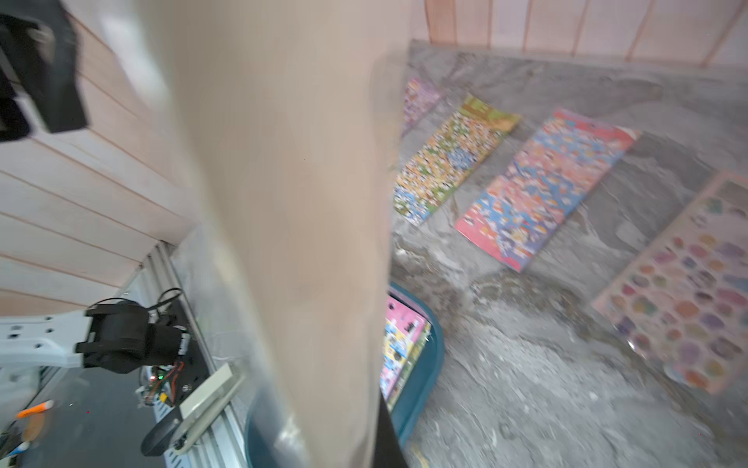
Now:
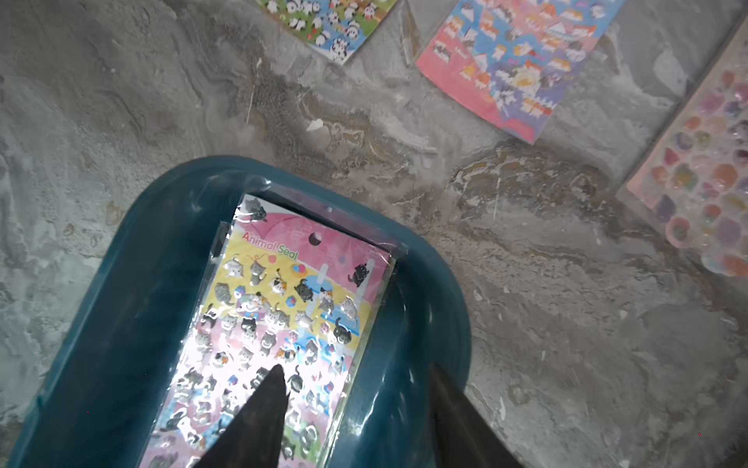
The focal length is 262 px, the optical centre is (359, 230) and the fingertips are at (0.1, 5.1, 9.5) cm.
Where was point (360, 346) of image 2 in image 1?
[406, 364]
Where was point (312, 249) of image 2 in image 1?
[389, 310]
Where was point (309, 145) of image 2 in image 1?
[397, 261]
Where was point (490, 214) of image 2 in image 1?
[493, 309]
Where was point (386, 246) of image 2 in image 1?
[425, 316]
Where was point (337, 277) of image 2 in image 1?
[399, 327]
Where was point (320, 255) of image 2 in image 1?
[393, 314]
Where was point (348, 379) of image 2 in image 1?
[398, 381]
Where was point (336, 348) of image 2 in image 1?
[394, 362]
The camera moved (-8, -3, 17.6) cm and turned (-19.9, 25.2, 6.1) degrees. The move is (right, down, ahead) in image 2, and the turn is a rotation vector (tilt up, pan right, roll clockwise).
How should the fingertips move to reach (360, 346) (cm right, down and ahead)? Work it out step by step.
Same point in image 1: (406, 364)
Lens distortion: small, but non-square pixels can throw off triangulation
Depth by eye ≈ 15.6 cm
Right of the camera ≈ 0.1 cm
Down from the camera ≈ 6.4 cm
Offset = (right, down, depth) − fingertips = (0.1, 6.4, 15.6) − (0.1, 5.1, 9.5) = (0.0, 1.3, 6.1) cm
Between the fingers? no
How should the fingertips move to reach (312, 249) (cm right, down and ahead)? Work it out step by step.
Same point in image 1: (389, 310)
Lens distortion: small
Without the rotation = (389, 310) rotated by (19.9, -25.2, -6.1) degrees = (274, 219)
Shift in x = 274 − 312 = -38 px
Pixels from centre = 274 − 359 = -85 px
Depth = (focal length × move right − pixels from centre × move ahead) ÷ shift = (262 × (-8) − (-85) × 17.6) ÷ (-38) = (-2096 − (-1496)) ÷ (-38) = -600 ÷ (-38) = 15.8 cm
Right of the camera = (x − centre x) × depth ÷ focal length = (312 − 359) × 15.8 ÷ 262 = -2.8 cm
Down from the camera = (y − centre y) × depth ÷ focal length = (249 − 230) × 15.8 ÷ 262 = 1.1 cm
Offset = (right, down, depth) − fingertips = (-2.8, 1.1, 15.8) − (0.1, 5.1, 9.5) = (-2.9, -4.0, 6.3) cm
Between the fingers? no
